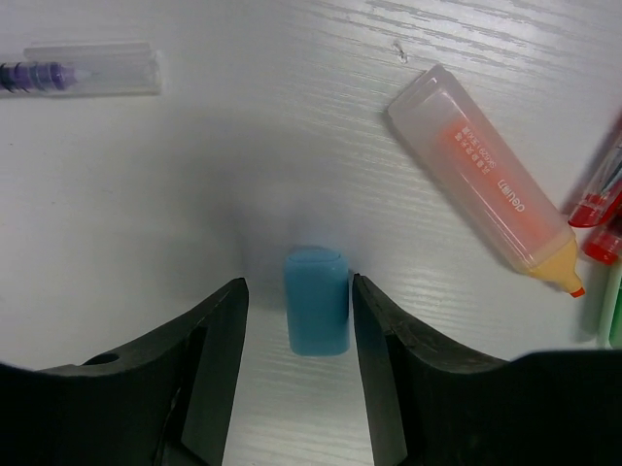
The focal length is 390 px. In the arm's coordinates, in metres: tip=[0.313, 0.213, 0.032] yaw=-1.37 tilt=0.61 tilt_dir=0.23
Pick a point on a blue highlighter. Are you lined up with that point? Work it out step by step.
Blue highlighter: at (316, 271)
Going straight down, the gripper lands at: (299, 285)
Error right in the picture ≈ 0.007 m
Error up in the picture ≈ 0.009 m
Picture right, in the arm's axes = (cos(yaw), sin(yaw)) = (cos(-1.37), sin(-1.37)) = (0.199, -0.980)
Picture up, in the arm's axes = (-sin(yaw), cos(yaw)) = (0.980, 0.199)
Move = error right * picture right + error up * picture up = 0.007 * (0.199, -0.980) + 0.009 * (0.980, 0.199) = (0.010, -0.005) m
Target = tip + move = (0.313, 0.213) + (0.010, -0.005) = (0.323, 0.208) m
Length of the move = sqrt(0.010^2 + (-0.005)^2) = 0.011 m
Lined up (within 0.02 m)? 0.011 < 0.02, so yes
